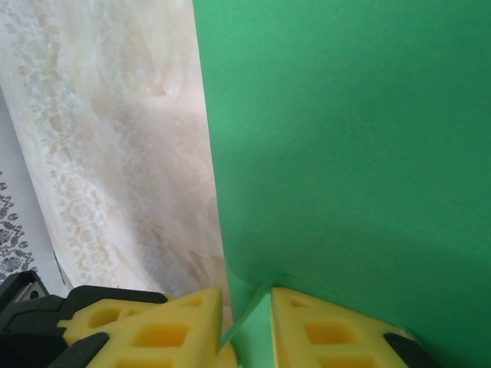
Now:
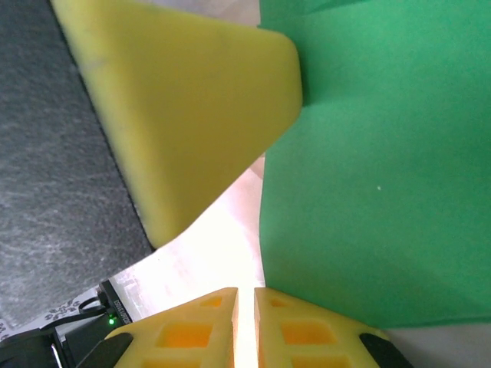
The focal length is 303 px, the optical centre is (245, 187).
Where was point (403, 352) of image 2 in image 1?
on the gripper
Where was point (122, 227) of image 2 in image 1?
out of view
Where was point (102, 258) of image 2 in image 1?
out of view
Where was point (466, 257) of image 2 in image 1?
out of view
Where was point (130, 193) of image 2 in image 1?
out of view
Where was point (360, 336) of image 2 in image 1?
on the gripper
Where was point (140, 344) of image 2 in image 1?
on the gripper
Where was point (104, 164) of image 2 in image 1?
out of view
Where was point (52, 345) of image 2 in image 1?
out of view
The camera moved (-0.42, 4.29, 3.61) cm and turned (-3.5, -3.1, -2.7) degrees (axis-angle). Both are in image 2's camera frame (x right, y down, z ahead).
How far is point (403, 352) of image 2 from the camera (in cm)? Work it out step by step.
In image 1: it moves with the camera, so can't triangulate
Estimated depth ≈ 6.3 cm
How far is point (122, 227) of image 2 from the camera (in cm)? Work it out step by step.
In image 1: out of view, so can't triangulate
Estimated depth ≈ 4.0 cm
